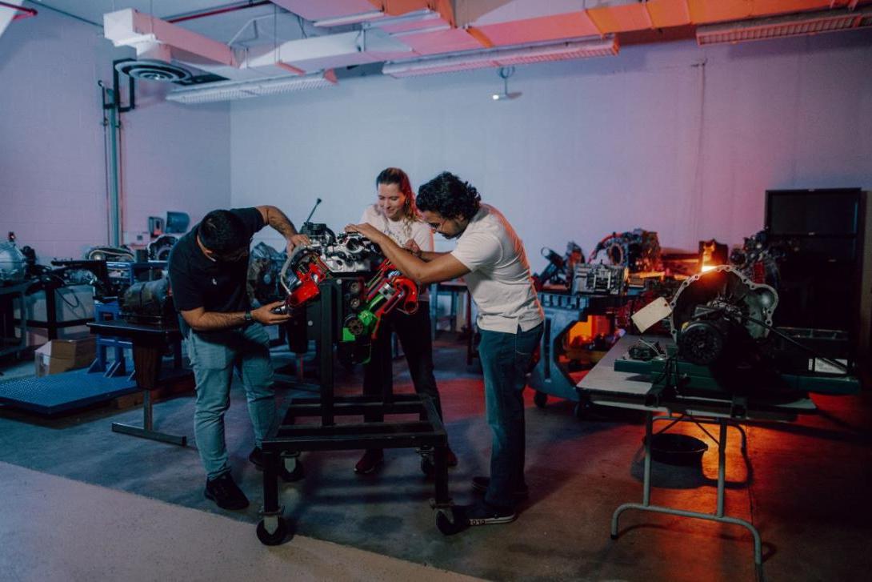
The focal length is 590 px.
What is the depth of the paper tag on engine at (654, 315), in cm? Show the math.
Edge pixels: (634, 325), (669, 303)
Real size ≈ 13.7 cm
Size in pixels = √((669 - 634)² + (325 - 303)²) = 41 px
Depth = focal length · real size / size in pixels = 590 · 13.7 / 41 = 197.1 cm
